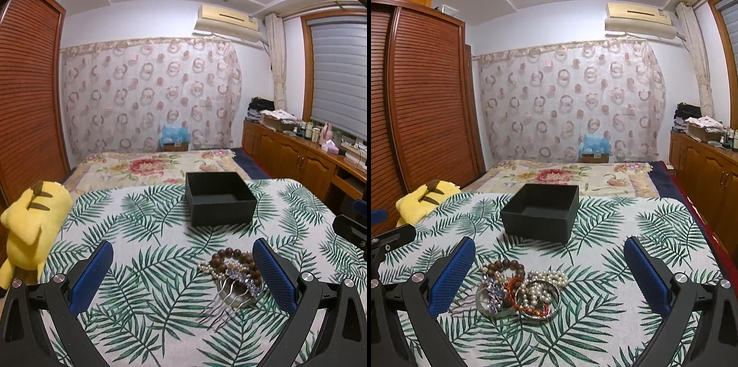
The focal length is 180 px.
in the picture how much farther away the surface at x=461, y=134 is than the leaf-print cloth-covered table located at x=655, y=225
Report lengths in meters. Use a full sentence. The depth gap between the leaf-print cloth-covered table located at x=655, y=225 and the farther surface at x=461, y=134 is 0.92m.
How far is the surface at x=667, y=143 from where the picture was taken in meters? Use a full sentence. The z-distance from the camera to the surface at x=667, y=143 is 1.97m.
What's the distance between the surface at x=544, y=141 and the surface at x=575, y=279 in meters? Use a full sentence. The surface at x=544, y=141 and the surface at x=575, y=279 sit about 2.12m from each other.
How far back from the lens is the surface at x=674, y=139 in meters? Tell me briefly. The surface at x=674, y=139 appears at a camera distance of 1.84m.
